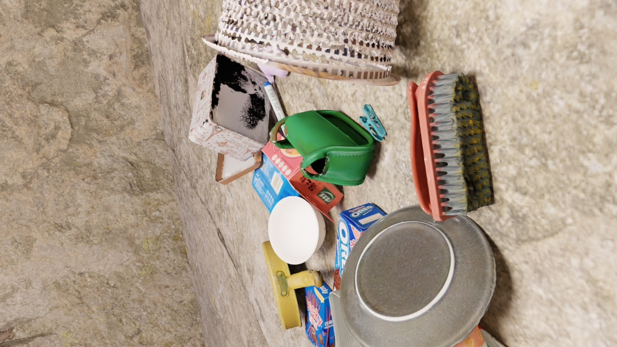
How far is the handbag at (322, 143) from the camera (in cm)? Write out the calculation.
Endpoints: (270, 140), (374, 140)
Physical size ≈ 14.6 cm
Size in pixels = 374 - 270 = 104 px
Focal length ≈ 440 px
Distance from the camera = focal length · physical size / size in pixels = 440 · 14.6 / 104 = 61.8 cm
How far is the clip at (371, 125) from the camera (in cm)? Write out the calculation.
Endpoints: (362, 107), (382, 140)
Physical size ≈ 5.1 cm
Size in pixels = √((382 - 362)² + (140 - 107)²) = 39 px
Distance from the camera = focal length · physical size / size in pixels = 440 · 5.1 / 39 = 57.5 cm
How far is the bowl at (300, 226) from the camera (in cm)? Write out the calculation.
Endpoints: (295, 196), (295, 264)
Physical size ≈ 12.2 cm
Size in pixels = 264 - 196 = 68 px
Distance from the camera = focal length · physical size / size in pixels = 440 · 12.2 / 68 = 78.9 cm
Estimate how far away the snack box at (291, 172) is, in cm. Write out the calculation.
Endpoints: (266, 143), (334, 206)
Physical size ≈ 14.8 cm
Size in pixels = √((334 - 266)² + (206 - 143)²) = 93 px
Distance from the camera = focal length · physical size / size in pixels = 440 · 14.8 / 93 = 70.0 cm
